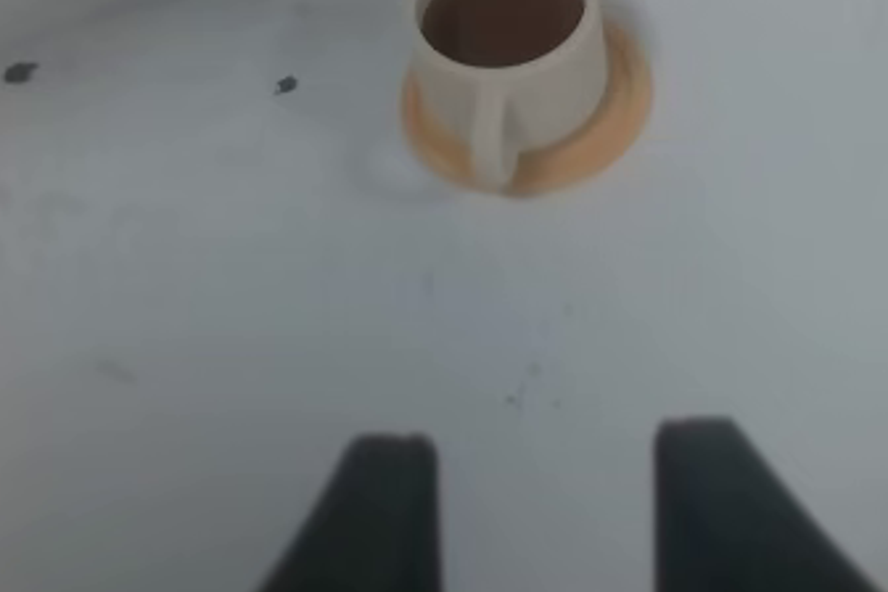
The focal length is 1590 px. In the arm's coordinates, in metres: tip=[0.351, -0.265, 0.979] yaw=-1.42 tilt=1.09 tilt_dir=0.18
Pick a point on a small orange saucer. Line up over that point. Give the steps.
Small orange saucer: pixel (598, 128)
Where the gripper would land: below the image
Offset right in the image ≈ 0.016 m
Offset up in the image ≈ 0.226 m
Image right, in the arm's axes = (cos(yaw), sin(yaw)) = (cos(-1.42), sin(-1.42)) = (0.150, -0.989)
Image up, in the arm's axes = (-sin(yaw), cos(yaw)) = (0.989, 0.150)
Move = offset right × image right + offset up × image up = 0.016 × (0.150, -0.989) + 0.226 × (0.989, 0.150) = (0.226, 0.018) m
New position = tip + move = (0.351, -0.265) + (0.226, 0.018) = (0.577, -0.247) m
Distance to move = √(0.226² + 0.018²) = 0.227 m
Lined up before moving (within 0.02 m)? 0.227 ≥ 0.02, so no
